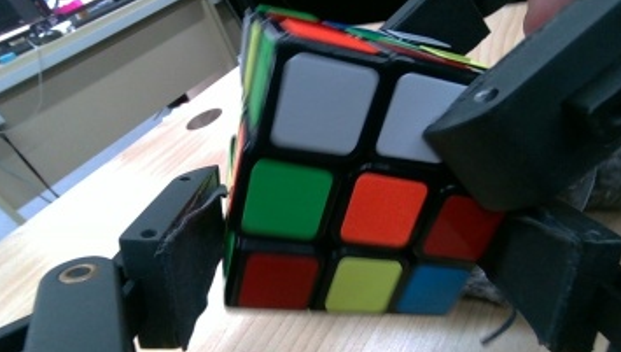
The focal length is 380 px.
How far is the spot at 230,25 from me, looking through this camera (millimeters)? roughly 1848 millimeters
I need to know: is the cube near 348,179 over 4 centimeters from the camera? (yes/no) yes
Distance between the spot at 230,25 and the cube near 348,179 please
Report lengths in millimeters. roughly 1944 millimeters
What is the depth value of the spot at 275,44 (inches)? roughly 3.0 inches
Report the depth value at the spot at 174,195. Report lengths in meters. roughly 0.085 meters
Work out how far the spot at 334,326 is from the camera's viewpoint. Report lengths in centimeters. roughly 18.7 centimeters
